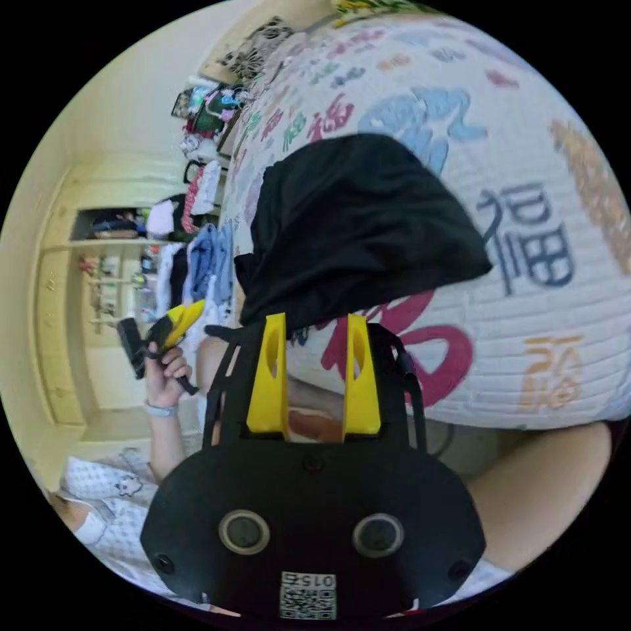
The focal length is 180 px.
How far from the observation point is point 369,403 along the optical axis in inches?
2.63

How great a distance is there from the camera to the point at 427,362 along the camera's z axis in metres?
0.14

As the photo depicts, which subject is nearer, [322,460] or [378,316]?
[322,460]

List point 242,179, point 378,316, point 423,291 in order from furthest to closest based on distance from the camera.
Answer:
1. point 242,179
2. point 378,316
3. point 423,291

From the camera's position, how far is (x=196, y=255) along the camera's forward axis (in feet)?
1.58

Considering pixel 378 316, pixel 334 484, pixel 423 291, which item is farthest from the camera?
pixel 378 316

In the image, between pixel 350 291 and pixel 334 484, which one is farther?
pixel 350 291

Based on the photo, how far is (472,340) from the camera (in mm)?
112

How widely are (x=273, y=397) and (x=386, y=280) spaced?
0.478 ft

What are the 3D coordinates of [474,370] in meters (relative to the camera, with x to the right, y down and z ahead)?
(0.124, 0.039, 0.110)

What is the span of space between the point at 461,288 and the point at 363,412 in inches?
4.87

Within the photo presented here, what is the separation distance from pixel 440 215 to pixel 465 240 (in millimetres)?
31

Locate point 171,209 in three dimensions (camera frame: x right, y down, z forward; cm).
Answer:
(-136.3, -103.5, 122.0)

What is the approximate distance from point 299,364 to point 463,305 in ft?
0.80

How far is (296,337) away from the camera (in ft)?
0.94

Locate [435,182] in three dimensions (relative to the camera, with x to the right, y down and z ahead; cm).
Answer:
(10.5, -12.2, 11.6)

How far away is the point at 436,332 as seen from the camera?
13.5 cm

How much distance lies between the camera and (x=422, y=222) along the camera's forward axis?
132 mm

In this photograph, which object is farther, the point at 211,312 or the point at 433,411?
the point at 211,312

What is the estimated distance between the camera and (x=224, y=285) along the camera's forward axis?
1.746 ft

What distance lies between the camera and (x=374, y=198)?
16.0 centimetres

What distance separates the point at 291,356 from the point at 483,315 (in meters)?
0.27

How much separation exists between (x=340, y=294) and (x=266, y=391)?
0.15 meters
